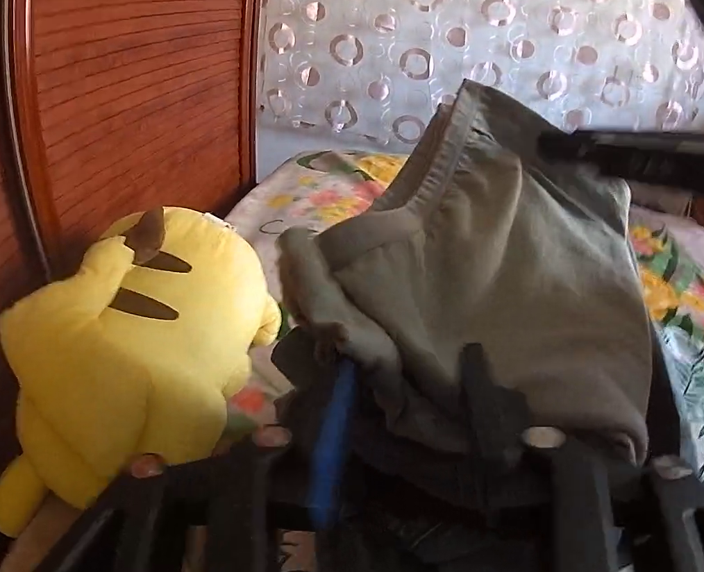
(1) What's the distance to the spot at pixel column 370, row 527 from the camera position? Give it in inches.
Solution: 6 inches
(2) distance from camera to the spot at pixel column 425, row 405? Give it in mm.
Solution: 125 millimeters
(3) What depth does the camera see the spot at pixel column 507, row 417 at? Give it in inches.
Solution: 3 inches
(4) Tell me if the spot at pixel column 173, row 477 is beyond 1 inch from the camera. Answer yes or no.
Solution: yes
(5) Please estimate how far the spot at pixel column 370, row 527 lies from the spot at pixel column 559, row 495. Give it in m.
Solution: 0.11 meters
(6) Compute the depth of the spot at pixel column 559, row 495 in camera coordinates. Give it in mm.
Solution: 60 millimeters
